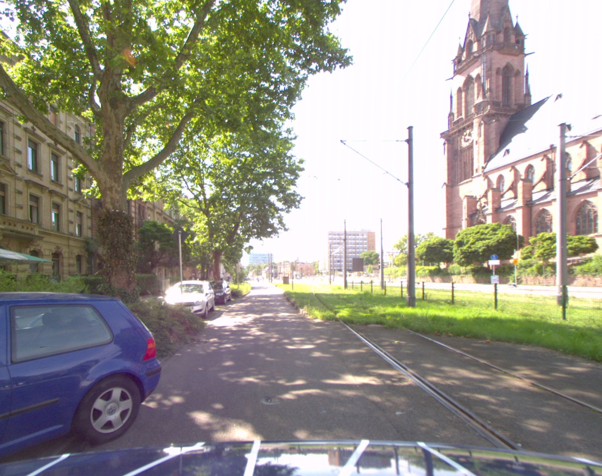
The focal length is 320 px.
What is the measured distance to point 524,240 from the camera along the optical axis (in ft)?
146

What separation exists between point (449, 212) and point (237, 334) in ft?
247

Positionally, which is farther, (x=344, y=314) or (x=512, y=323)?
(x=344, y=314)

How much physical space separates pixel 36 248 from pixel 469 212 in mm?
66069

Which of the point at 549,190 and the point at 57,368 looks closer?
the point at 57,368

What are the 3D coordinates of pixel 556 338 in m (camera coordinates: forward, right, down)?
(8.04, 5.84, 2.39)

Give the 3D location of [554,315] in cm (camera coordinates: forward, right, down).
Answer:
(1241, 885, 286)

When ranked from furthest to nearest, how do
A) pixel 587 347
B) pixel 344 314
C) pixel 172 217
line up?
pixel 172 217 > pixel 344 314 > pixel 587 347

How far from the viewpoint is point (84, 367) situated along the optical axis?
8.32 ft

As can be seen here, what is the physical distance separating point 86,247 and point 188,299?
20.1 metres

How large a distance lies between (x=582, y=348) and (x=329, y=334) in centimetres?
516

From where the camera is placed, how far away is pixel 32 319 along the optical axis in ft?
7.86

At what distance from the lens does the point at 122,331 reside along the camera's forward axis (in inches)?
116

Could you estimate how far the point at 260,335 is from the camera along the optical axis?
8.79 m

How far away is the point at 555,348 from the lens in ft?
21.6

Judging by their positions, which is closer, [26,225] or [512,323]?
[512,323]

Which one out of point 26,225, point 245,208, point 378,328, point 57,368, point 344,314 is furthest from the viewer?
point 245,208

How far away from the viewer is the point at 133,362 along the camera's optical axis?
9.64 feet

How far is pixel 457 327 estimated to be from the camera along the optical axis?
29.5 feet

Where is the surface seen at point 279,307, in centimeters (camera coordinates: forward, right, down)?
(1738, -127, 386)

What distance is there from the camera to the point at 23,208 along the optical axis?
1887cm

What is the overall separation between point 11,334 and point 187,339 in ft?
19.0

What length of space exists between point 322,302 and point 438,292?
1418 cm
